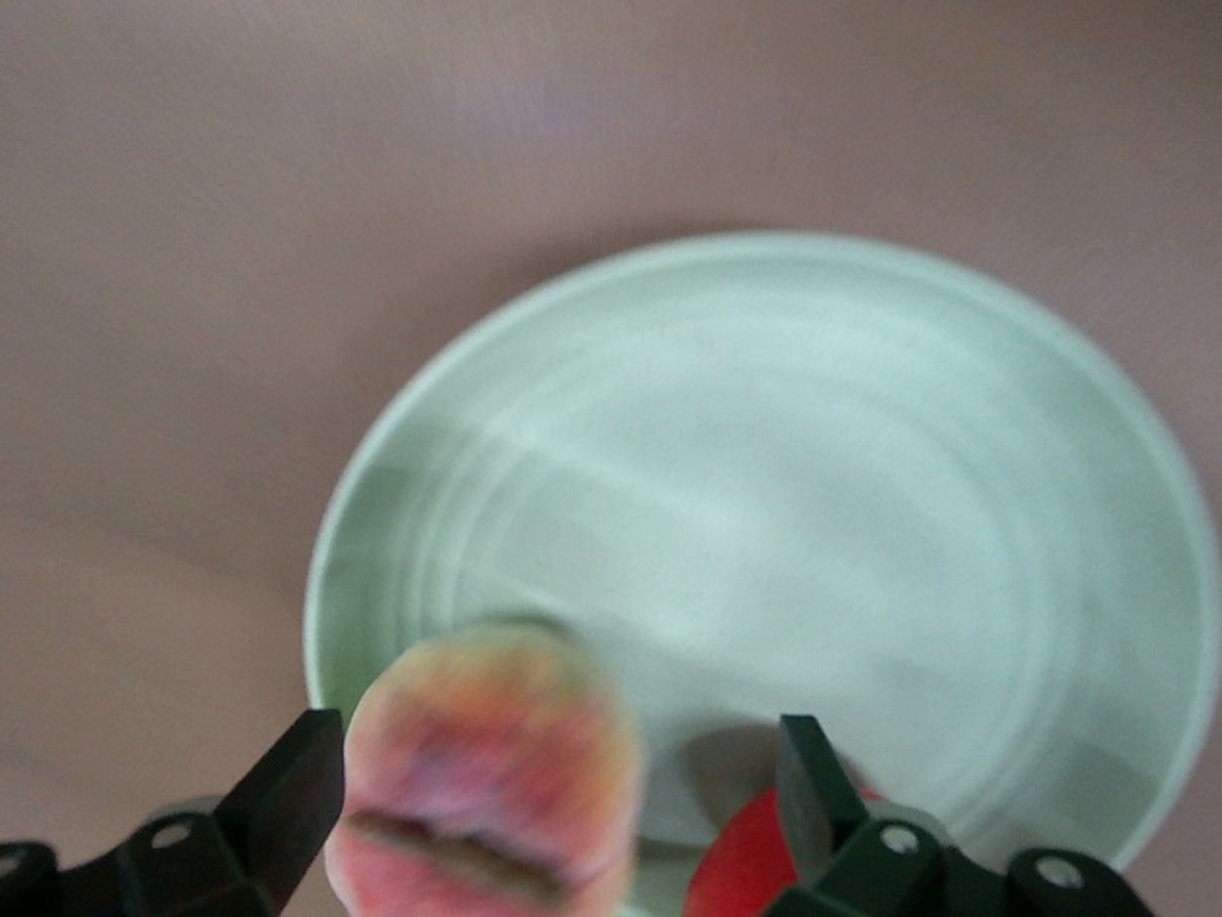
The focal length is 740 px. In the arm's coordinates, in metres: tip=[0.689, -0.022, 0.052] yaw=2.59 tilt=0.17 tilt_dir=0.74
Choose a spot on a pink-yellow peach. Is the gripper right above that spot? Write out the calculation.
Pink-yellow peach: at (485, 774)
Where the gripper would land: (574, 685)
Gap right in the image ≈ -0.019 m
Gap up in the image ≈ -0.012 m
Image right, in the arm's axes = (cos(yaw), sin(yaw)) = (cos(2.59), sin(2.59)) = (-0.852, 0.524)
Image up, in the arm's axes = (-sin(yaw), cos(yaw)) = (-0.524, -0.852)
Move = gap right × image right + gap up × image up = -0.019 × (-0.852, 0.524) + (-0.012) × (-0.524, -0.852) = (0.022, 0.000) m
Target = tip + move = (0.689, -0.022) + (0.022, 0.000) = (0.711, -0.022) m
Distance to move = √(0.022² + 0.000²) = 0.022 m
Lined up (within 0.02 m)? 0.022 ≥ 0.02, so no
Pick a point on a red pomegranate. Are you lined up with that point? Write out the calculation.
Red pomegranate: at (751, 868)
Where the gripper would land: (574, 685)
Gap right in the image ≈ 0.044 m
Gap up in the image ≈ -0.048 m
Image right, in the arm's axes = (cos(yaw), sin(yaw)) = (cos(2.59), sin(2.59)) = (-0.852, 0.524)
Image up, in the arm's axes = (-sin(yaw), cos(yaw)) = (-0.524, -0.852)
Move = gap right × image right + gap up × image up = 0.044 × (-0.852, 0.524) + (-0.048) × (-0.524, -0.852) = (-0.012, 0.064) m
Target = tip + move = (0.689, -0.022) + (-0.012, 0.064) = (0.677, 0.042) m
Distance to move = √((-0.012)² + 0.064²) = 0.065 m
Lined up (within 0.02 m)? 0.065 ≥ 0.02, so no
